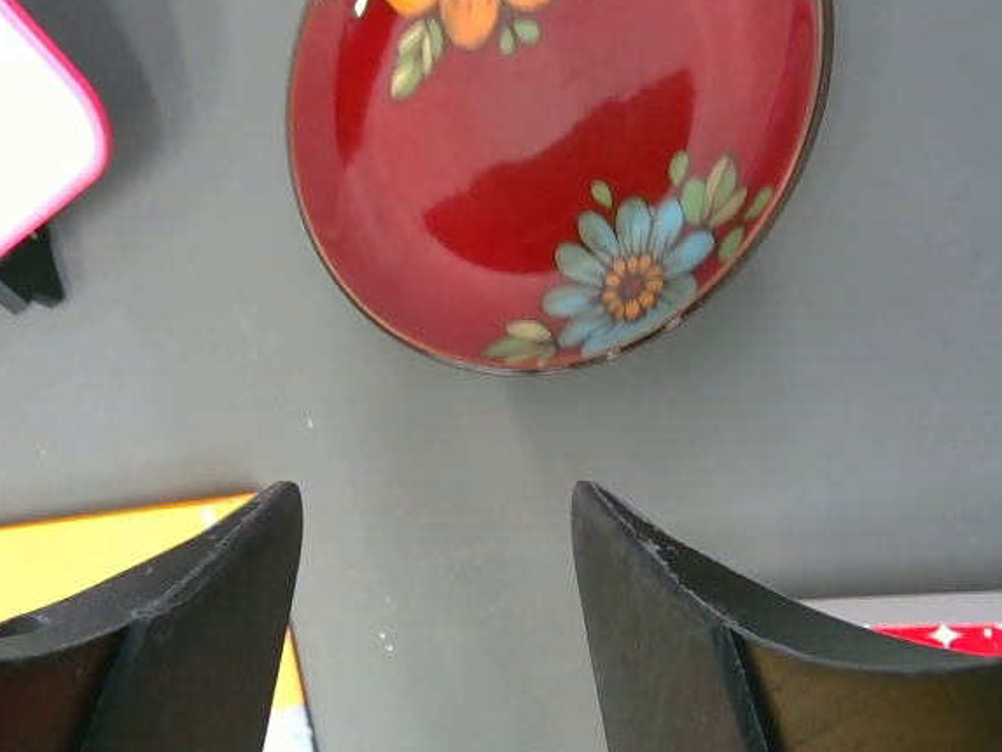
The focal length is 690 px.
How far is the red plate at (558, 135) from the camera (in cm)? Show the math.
Real size ~ 14.7 cm
Edge pixels: (291, 174), (794, 174)
Size in pixels = 794 - 291 = 503 px
Depth = focal length * real size / size in pixels = 690 * 14.7 / 503 = 20.2 cm
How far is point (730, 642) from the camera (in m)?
0.069
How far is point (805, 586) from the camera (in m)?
0.189
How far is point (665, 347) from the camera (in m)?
0.198
